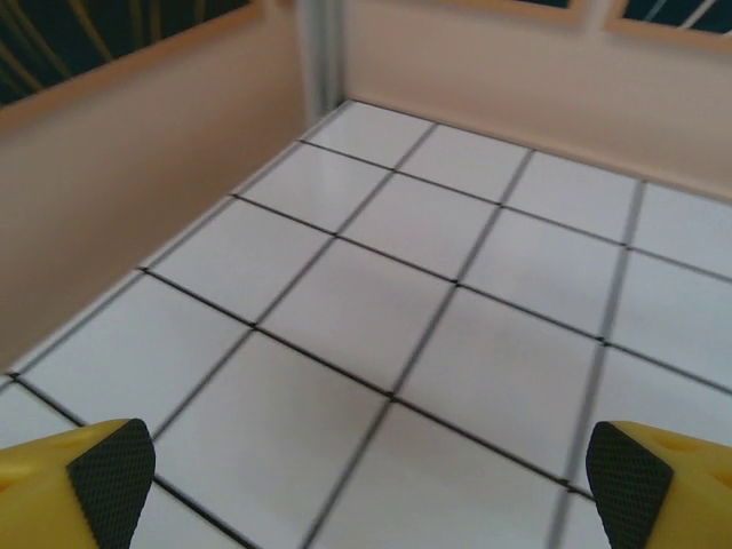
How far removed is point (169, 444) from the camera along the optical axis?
0.241 m

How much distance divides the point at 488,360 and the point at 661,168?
281 mm

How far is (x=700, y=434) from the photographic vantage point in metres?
0.245

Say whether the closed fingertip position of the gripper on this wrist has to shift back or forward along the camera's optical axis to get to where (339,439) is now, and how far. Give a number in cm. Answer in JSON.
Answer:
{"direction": "forward", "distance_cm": 15.0}

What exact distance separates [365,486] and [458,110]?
391 mm

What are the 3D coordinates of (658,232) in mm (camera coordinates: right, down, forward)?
(234, -35, 357)

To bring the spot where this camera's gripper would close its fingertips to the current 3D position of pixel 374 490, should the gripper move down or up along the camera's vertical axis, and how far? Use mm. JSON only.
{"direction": "down", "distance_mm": 72}

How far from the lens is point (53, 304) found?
0.305 meters

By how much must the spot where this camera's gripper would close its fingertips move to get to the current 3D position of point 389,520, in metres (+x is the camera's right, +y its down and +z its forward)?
(0.011, 0.083, 0.123)

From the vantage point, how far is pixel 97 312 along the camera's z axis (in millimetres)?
303

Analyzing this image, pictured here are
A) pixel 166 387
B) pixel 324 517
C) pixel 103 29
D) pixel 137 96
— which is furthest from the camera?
pixel 137 96

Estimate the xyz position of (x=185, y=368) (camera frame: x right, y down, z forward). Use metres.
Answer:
(-0.108, 0.055, 0.273)

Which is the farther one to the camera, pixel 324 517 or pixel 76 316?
pixel 76 316

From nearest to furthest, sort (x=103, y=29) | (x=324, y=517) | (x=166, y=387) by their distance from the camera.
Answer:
(x=324, y=517)
(x=166, y=387)
(x=103, y=29)

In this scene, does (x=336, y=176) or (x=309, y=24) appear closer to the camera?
(x=336, y=176)

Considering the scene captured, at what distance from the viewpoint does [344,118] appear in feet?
1.575

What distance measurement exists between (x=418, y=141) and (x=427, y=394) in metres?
0.277

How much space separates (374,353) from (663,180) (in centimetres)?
32.4

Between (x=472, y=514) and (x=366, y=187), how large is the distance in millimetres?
269

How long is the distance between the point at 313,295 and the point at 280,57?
27.2 centimetres

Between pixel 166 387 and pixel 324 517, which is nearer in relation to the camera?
pixel 324 517

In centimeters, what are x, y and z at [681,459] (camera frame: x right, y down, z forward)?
(5.2, 3.0, 7.3)

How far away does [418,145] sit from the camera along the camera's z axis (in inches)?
17.52

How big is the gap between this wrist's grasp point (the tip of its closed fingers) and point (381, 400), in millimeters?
169

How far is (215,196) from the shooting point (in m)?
0.409

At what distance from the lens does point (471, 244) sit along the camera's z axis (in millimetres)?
348

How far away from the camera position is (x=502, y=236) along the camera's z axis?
0.354 m
